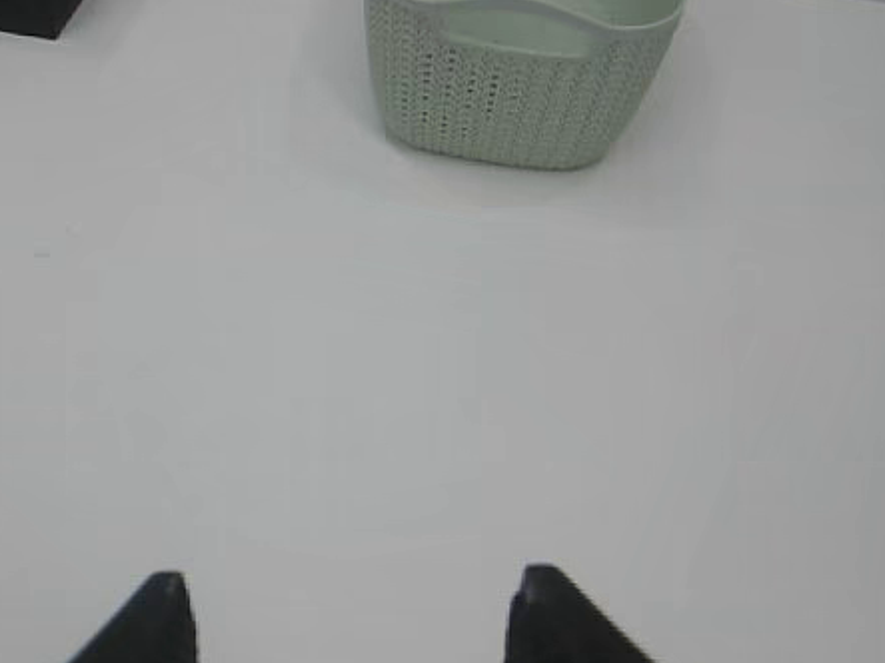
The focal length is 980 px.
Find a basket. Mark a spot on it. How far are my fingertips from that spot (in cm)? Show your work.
Where the fingertips would meet: pixel (348, 597), depth: about 12.1 cm
Basket: pixel (516, 58), depth: about 44.5 cm
Ahead = object depth - fingertip depth = 44.5 - 12.1 = 32.4 cm
Right of the fingertips: about 7.3 cm
Down from the fingertips: about -17.6 cm
Distance = sqrt(ahead^2 + right^2 + down^2) = sqrt(32.4^2 + 7.3^2 + (-17.6)^2) = 37.6 cm
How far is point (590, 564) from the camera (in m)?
0.376
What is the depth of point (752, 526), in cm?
39.0
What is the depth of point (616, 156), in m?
0.516
